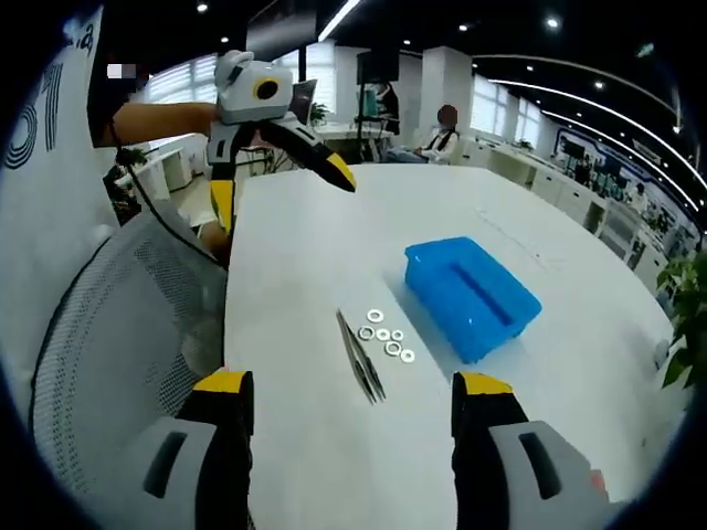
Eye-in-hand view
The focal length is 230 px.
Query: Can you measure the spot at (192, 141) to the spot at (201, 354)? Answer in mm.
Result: Looks like 4549 mm.
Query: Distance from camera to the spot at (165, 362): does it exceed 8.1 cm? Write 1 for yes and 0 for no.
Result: 1
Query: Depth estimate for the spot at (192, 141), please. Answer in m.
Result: 2.953 m.
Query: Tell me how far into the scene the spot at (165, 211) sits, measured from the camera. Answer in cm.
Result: Somewhere near 22.8 cm.
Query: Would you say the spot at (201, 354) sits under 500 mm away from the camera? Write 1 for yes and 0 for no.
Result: 1
